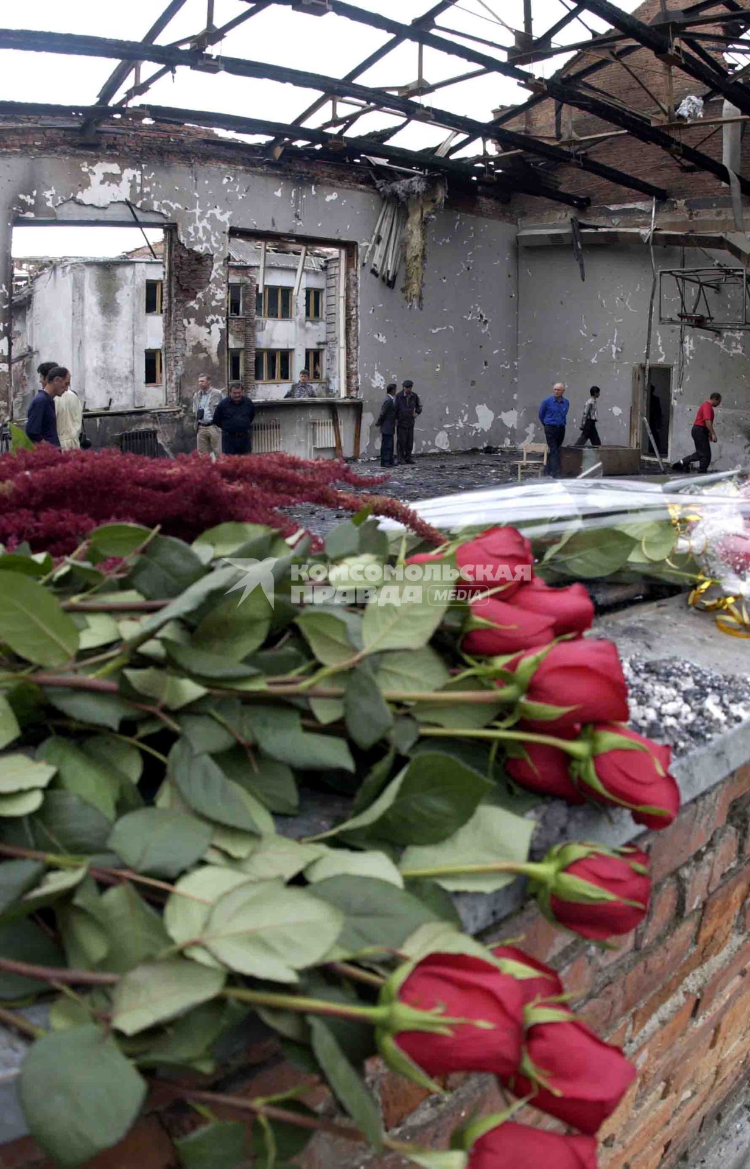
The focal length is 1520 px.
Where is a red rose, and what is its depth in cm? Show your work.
Pixel: (464, 1003)
Edge pixels: (416, 964), (513, 1071)
Apparent size = sqrt((513 - 416)^2 + (1071 - 964)^2) = 144 px
Physical size: about 6.4 cm
Depth = focal length * physical size / apparent size = 1520 * 6.4 / 144 = 67.6 cm
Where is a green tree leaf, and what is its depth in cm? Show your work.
Pixel: (271, 931)
Edge pixels: (202, 933), (340, 930)
Apparent size = sqrt((340 - 202)^2 + (933 - 930)^2) = 138 px
Physical size: about 6.2 cm
Depth = focal length * physical size / apparent size = 1520 * 6.2 / 138 = 68.3 cm
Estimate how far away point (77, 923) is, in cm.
68.0
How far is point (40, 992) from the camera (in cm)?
68.0
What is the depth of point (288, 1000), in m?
0.68
